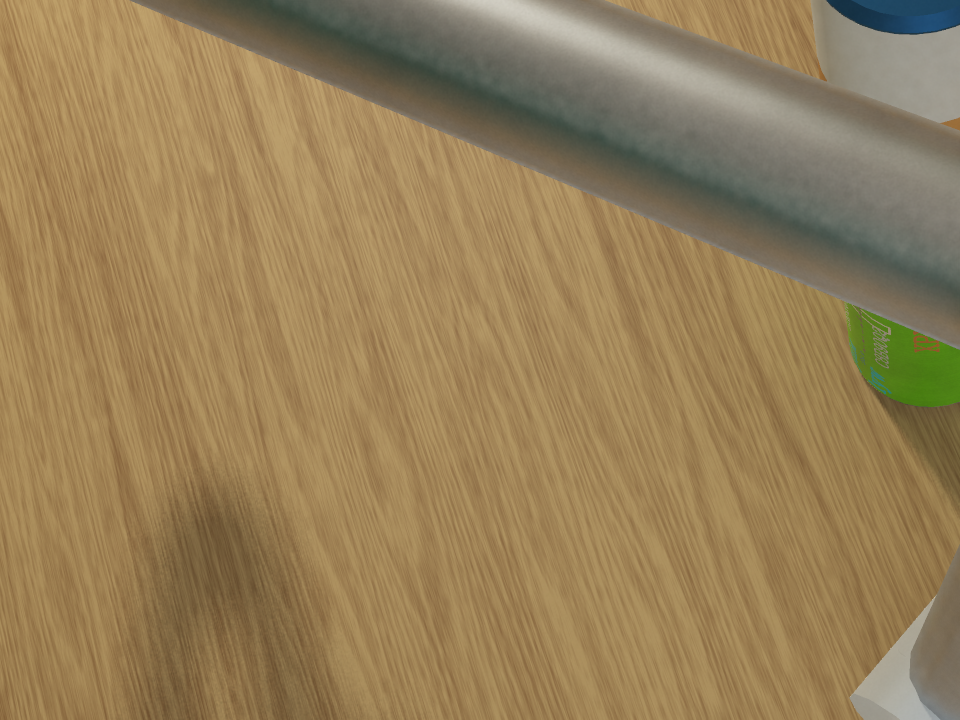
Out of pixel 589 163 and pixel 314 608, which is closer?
pixel 589 163

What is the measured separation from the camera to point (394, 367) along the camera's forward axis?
112.0 centimetres

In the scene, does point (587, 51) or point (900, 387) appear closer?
point (587, 51)

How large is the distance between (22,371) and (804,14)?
0.431m

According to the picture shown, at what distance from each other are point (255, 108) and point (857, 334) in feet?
1.156

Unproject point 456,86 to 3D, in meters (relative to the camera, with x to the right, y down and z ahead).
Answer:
(-0.006, -0.066, 0.560)

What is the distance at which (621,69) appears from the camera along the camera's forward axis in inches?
21.11

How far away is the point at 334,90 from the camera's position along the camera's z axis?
1192mm

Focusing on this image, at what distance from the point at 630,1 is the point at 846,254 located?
2.270 ft

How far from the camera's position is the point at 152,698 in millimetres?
1075

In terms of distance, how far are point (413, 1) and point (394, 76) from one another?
1.9 cm

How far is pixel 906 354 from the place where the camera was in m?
1.005

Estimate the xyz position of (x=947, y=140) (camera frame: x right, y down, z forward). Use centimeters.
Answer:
(10.2, -4.8, 50.4)

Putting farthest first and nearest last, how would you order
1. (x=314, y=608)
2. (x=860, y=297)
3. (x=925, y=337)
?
(x=314, y=608) → (x=925, y=337) → (x=860, y=297)

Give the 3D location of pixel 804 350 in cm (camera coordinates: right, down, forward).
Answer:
(15.2, -0.4, 108.2)

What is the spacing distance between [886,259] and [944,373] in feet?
1.750

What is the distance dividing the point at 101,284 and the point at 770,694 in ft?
1.315

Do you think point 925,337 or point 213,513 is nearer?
point 925,337

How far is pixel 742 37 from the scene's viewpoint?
115.7cm

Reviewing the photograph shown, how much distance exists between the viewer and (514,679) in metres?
1.045

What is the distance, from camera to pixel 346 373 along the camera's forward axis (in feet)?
3.688

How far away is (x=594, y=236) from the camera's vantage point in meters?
1.128

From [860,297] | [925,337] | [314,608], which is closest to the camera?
[860,297]
